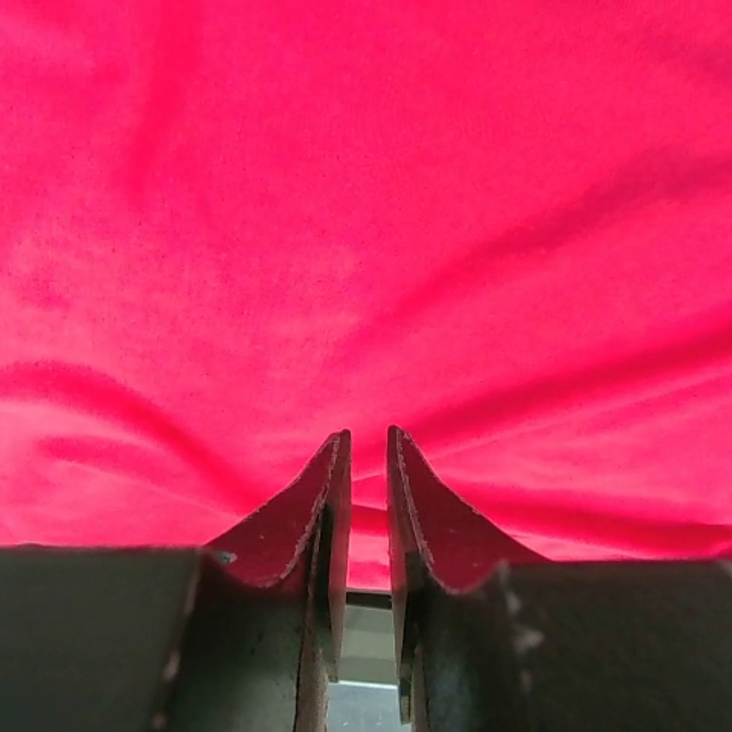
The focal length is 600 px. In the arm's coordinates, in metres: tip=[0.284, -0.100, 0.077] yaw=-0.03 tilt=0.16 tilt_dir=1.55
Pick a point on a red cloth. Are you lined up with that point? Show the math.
Red cloth: at (192, 237)
Spot straight below the gripper: (368, 291)
Offset right in the picture ≈ -0.055 m
Offset up in the picture ≈ 0.021 m
Picture right, in the arm's axes = (cos(yaw), sin(yaw)) = (cos(-0.03), sin(-0.03)) = (1.000, -0.030)
Picture up, in the arm's axes = (-sin(yaw), cos(yaw)) = (0.030, 1.000)
Move = offset right * picture right + offset up * picture up = -0.055 * (1.000, -0.030) + 0.021 * (0.030, 1.000) = (-0.054, 0.023) m
Goal = tip + move = (0.284, -0.100) + (-0.054, 0.023) = (0.230, -0.077) m
Length of the move = sqrt((-0.054)^2 + 0.023^2) = 0.059 m
Lined up (within 0.02 m)? 0.059 >= 0.02, so no
